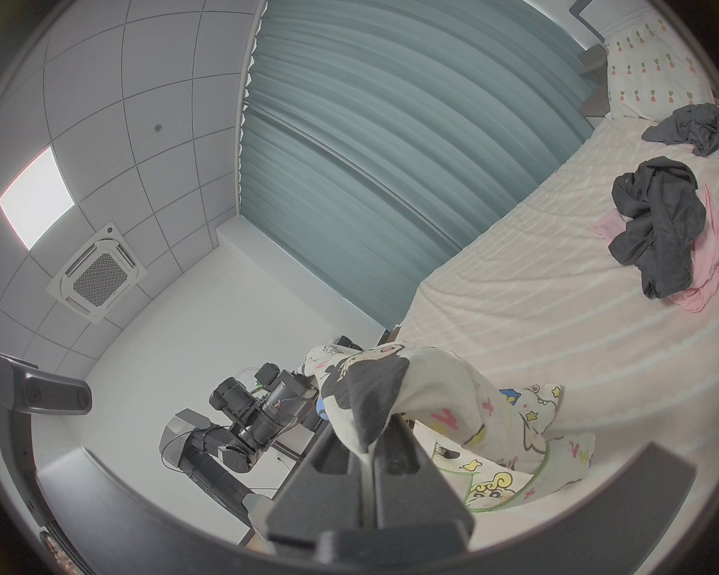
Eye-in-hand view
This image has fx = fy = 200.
please estimate depth for the spot at pixel (284, 245)
Round it.
Approx. 2.8 meters
Is it the spot at pixel (265, 347) or the spot at pixel (396, 174) that's farther from the camera?
The spot at pixel (265, 347)
Need depth of the spot at pixel (343, 305) from the camera. Round it.
Approx. 2.8 meters
what is distance between the spot at pixel (265, 347) and the spot at pixel (362, 280)
Round it.
Approx. 1.5 meters
Report the depth value at the spot at pixel (488, 194). Round it.
Approx. 1.2 meters
